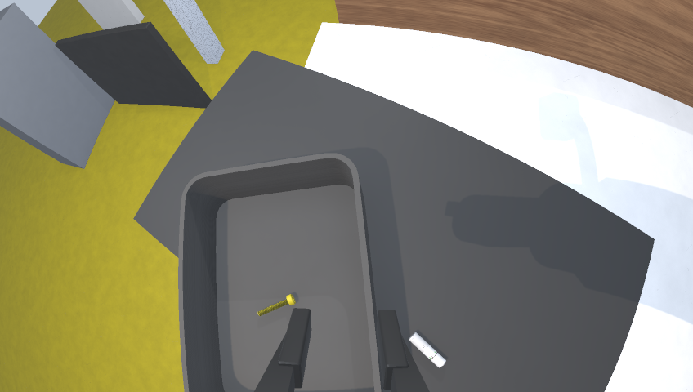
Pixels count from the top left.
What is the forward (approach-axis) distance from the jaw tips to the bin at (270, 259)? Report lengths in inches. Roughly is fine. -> roughly 9 in
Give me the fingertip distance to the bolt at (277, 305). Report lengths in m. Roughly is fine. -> roughly 0.23 m
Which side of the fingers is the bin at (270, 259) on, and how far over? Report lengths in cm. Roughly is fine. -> 8 cm to the left
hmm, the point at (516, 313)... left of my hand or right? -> right
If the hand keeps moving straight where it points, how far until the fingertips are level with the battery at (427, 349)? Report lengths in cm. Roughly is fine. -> roughly 16 cm
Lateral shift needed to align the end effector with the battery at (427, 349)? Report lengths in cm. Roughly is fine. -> 8 cm to the right
